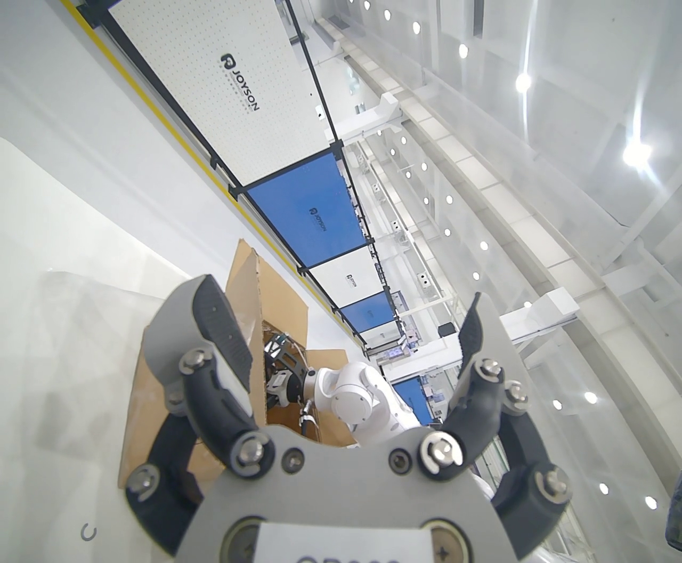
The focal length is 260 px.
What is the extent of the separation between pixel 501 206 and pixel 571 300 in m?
2.58

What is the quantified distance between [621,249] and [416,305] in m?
4.49

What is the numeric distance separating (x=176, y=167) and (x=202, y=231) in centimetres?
50.0

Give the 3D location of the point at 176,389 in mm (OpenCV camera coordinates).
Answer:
(-55, 34, 79)

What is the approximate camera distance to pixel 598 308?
4444 millimetres

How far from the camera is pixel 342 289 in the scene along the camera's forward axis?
4.48 metres

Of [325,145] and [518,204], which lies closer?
[325,145]

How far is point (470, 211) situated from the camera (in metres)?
6.71

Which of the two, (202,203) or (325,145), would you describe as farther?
(325,145)

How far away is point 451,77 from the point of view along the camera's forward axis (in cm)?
608.7

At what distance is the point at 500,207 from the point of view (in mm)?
5920

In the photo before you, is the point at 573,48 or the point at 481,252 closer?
the point at 573,48

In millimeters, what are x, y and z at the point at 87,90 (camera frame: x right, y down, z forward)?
(-1379, -1012, 1205)

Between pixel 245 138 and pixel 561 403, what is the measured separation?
8.13 metres

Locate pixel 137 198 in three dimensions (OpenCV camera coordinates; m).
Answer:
(-1.138, -0.449, 1.317)

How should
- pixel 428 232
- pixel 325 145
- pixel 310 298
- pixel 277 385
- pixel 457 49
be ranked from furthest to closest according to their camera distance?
1. pixel 428 232
2. pixel 457 49
3. pixel 310 298
4. pixel 325 145
5. pixel 277 385

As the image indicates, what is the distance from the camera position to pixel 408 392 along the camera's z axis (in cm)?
657.7

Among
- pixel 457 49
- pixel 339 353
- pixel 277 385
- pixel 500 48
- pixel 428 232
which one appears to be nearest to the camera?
pixel 277 385

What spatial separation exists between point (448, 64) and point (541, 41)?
98.11 inches

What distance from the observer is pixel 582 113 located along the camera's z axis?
393.7cm

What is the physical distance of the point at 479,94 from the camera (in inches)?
220.82

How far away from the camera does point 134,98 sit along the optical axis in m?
1.56

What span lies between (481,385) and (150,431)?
0.43 meters
